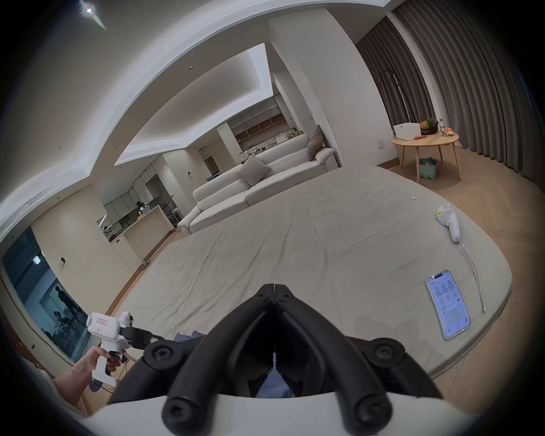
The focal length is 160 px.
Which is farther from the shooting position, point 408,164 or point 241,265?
point 408,164

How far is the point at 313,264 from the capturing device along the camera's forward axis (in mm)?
455

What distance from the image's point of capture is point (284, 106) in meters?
4.724

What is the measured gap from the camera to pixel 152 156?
3854 millimetres

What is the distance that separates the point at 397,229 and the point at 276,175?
2061 mm

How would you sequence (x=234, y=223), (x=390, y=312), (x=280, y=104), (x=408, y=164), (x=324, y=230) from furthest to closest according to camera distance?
(x=280, y=104), (x=408, y=164), (x=234, y=223), (x=324, y=230), (x=390, y=312)

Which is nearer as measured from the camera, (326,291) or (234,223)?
(326,291)

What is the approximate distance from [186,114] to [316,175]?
383.9 cm

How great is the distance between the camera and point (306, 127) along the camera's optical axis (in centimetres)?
328.3

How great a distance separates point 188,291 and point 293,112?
4.058m

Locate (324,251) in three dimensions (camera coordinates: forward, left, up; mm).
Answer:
(477, -163, -102)

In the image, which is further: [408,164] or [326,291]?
[408,164]

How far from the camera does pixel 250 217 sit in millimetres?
1036

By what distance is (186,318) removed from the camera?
1.525 ft

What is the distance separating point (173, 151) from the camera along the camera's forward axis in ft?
15.906

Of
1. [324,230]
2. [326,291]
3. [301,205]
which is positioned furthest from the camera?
[301,205]

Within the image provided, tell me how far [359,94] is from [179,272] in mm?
2348

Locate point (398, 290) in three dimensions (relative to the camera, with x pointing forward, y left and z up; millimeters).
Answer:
(260, -276, -158)

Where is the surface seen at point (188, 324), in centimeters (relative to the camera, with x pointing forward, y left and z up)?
(43.4, 28.9, -37.0)

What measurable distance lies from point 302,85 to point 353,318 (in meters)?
2.280

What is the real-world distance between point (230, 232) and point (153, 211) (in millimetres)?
4396

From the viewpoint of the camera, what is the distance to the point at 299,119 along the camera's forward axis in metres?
3.210

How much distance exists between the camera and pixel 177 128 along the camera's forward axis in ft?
12.503
